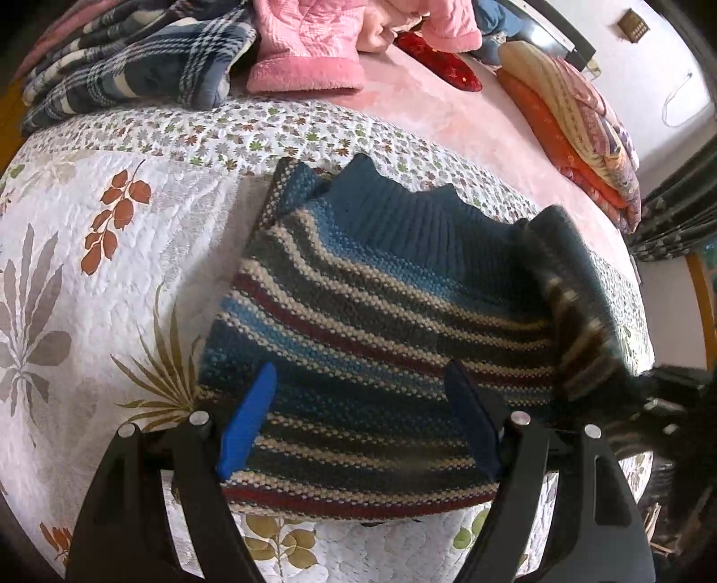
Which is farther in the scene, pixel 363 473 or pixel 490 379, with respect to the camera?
pixel 490 379

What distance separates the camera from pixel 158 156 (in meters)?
0.181

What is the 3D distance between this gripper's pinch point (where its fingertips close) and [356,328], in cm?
4.5

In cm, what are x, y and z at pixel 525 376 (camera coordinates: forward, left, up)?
(18.9, -13.5, -6.7)

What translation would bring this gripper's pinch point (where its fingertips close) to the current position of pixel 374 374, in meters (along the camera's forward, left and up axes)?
(0.036, -0.010, -0.015)

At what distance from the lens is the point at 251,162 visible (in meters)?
0.213

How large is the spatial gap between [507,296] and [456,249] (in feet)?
0.214

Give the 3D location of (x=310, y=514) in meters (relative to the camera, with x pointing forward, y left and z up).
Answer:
(0.115, 0.027, -0.121)

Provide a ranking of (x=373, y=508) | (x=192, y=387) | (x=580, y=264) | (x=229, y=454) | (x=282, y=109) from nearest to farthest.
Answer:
(x=229, y=454)
(x=373, y=508)
(x=192, y=387)
(x=580, y=264)
(x=282, y=109)

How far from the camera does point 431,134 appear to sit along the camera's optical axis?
33.4cm

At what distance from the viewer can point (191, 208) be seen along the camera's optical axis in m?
0.183

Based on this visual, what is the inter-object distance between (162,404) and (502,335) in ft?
0.856

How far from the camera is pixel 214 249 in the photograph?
0.183 metres

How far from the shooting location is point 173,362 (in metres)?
0.149

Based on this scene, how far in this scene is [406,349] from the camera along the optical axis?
180mm

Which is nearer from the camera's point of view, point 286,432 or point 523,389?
point 286,432

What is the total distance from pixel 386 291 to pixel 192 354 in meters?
0.141

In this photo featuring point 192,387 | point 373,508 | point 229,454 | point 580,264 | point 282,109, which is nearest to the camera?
point 229,454

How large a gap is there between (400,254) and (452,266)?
1.98 inches

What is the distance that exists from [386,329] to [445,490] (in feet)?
0.390

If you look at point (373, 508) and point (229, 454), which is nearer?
point (229, 454)

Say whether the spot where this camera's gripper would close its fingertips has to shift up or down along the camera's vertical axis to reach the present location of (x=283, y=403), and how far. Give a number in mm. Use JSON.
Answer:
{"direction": "down", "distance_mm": 25}

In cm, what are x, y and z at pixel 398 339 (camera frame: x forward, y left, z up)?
(18.1, -2.6, -3.0)

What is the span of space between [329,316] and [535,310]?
0.191 m

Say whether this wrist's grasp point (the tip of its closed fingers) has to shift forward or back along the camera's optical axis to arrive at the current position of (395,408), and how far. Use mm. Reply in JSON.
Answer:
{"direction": "forward", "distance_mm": 31}

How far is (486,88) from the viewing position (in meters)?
0.581

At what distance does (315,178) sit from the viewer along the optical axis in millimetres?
191
